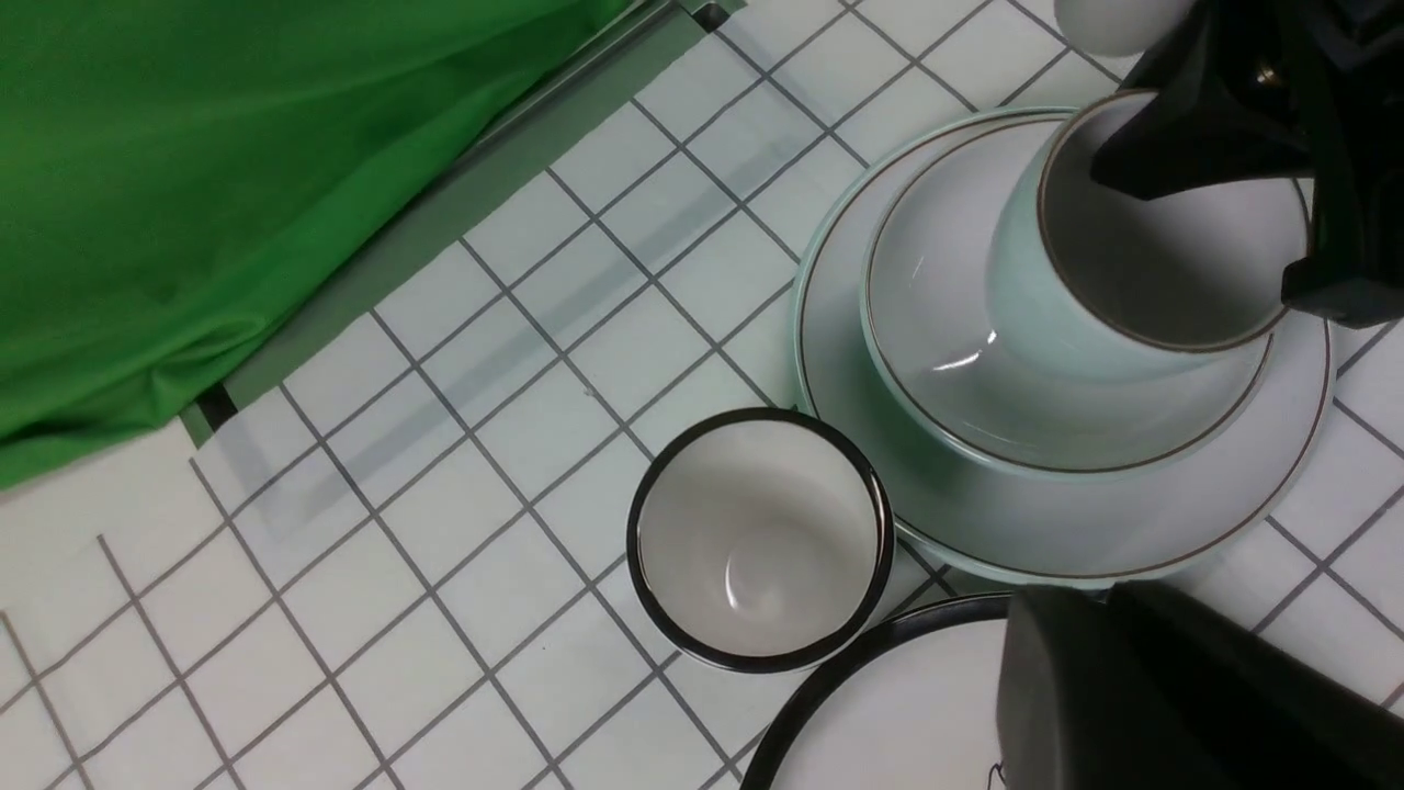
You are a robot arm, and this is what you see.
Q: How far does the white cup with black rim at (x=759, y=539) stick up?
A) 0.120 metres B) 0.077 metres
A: B
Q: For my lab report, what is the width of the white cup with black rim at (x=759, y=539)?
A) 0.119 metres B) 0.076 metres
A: B
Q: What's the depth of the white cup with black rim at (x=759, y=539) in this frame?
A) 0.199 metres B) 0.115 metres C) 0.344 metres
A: C
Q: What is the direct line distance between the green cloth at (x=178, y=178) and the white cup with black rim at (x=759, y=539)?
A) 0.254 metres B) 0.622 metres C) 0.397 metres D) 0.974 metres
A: A
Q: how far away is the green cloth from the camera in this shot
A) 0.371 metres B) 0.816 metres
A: A
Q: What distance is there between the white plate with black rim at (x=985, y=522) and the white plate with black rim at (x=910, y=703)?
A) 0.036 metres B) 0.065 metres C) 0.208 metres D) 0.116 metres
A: B
